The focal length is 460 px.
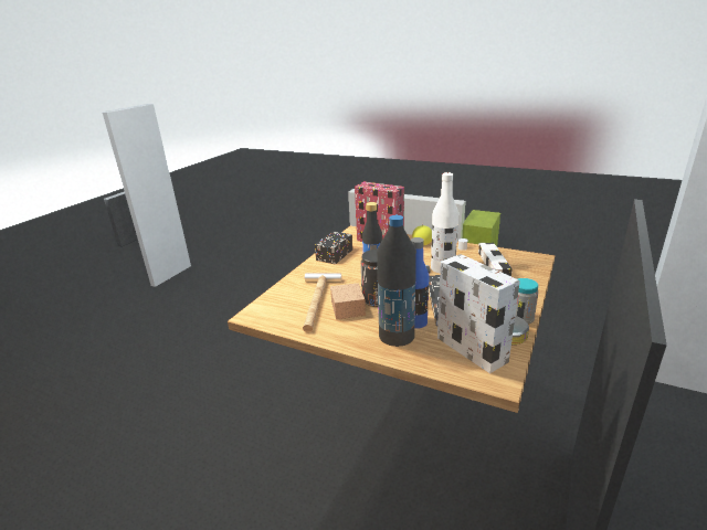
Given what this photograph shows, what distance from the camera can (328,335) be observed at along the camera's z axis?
1140 mm

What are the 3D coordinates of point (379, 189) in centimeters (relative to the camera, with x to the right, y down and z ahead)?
(8.7, -25.2, 151.9)

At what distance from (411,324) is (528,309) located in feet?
0.97

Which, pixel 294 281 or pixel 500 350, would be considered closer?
pixel 500 350

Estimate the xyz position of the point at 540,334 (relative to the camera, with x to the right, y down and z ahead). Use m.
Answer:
(1.017, 0.375, 2.473)

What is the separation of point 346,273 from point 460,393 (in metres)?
0.58

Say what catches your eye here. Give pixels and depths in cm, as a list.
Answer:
- bottle (397, 285): 101.0 cm
- box (494, 258): 139.4 cm

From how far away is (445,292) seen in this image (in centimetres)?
102.9

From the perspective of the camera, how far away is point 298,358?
2.38 metres

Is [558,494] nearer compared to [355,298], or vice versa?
[355,298]

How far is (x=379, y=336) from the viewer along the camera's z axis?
111.5cm

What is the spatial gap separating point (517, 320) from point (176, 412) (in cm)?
163.8

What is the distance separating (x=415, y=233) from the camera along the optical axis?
1.56 metres

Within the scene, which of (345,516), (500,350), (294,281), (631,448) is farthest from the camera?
(345,516)

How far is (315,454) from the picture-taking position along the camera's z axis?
1828 mm

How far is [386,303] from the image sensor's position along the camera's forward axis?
104.2 cm

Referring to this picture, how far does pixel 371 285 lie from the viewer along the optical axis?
1212mm

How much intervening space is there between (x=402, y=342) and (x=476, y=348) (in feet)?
0.57
